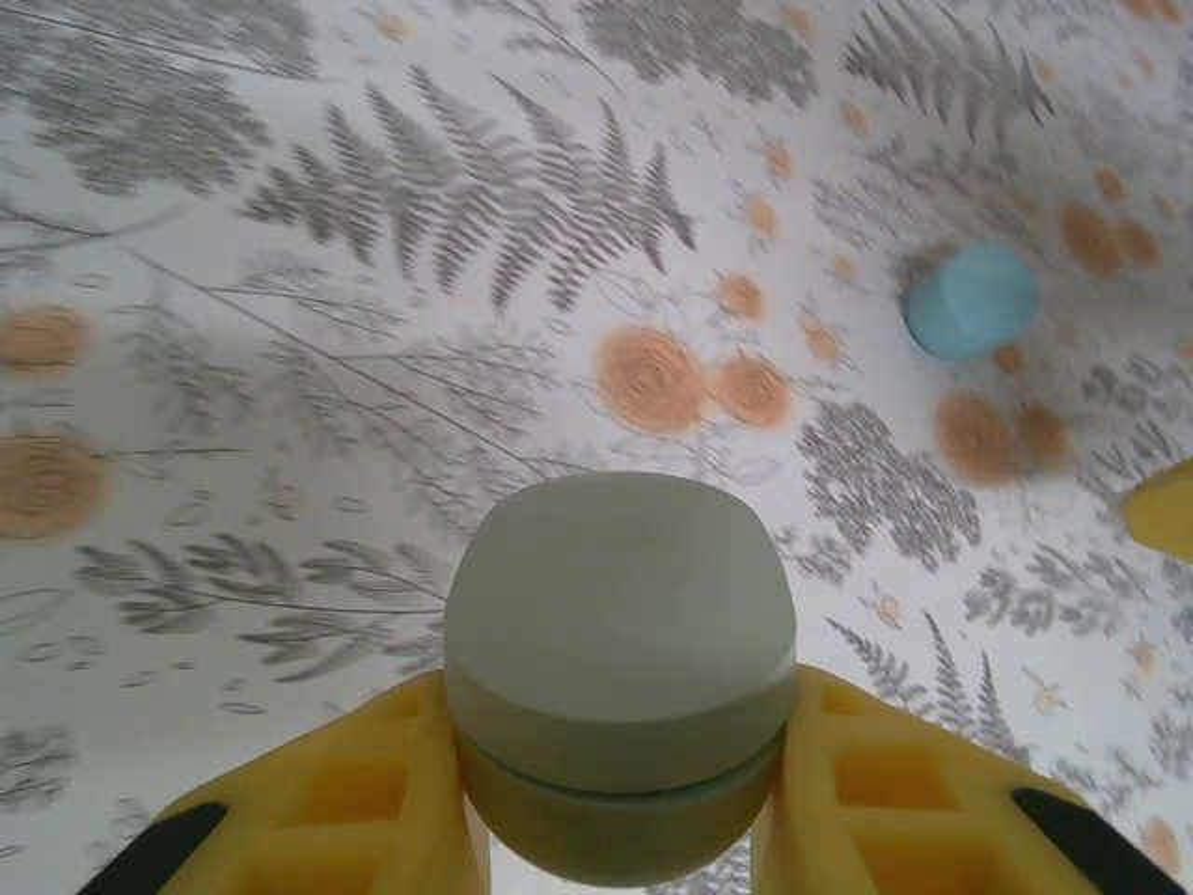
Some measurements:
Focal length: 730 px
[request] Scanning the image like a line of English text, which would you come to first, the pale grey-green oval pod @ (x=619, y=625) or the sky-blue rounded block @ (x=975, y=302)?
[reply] the pale grey-green oval pod
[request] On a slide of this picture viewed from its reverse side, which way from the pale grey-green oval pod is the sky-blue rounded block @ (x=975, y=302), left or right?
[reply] left
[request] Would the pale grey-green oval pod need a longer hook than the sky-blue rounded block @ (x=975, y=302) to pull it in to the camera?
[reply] no
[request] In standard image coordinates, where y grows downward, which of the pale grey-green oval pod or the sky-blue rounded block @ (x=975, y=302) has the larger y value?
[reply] the pale grey-green oval pod
